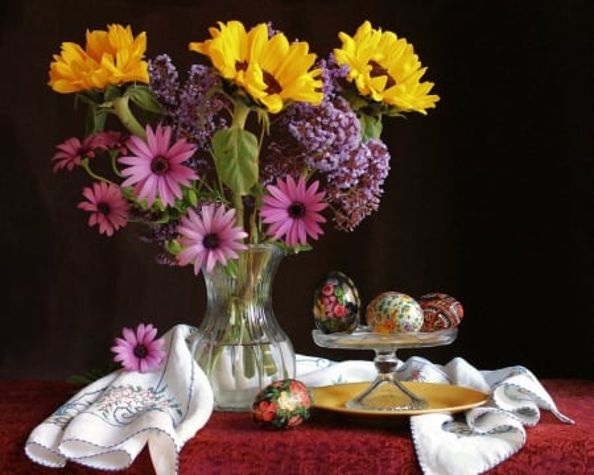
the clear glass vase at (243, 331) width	0.09m
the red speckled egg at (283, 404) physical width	0.05m
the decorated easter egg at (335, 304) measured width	0.05m
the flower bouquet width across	0.39m
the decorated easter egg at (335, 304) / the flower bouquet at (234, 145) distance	0.20m
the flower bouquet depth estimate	1.54m
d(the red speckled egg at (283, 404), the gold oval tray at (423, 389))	0.20m
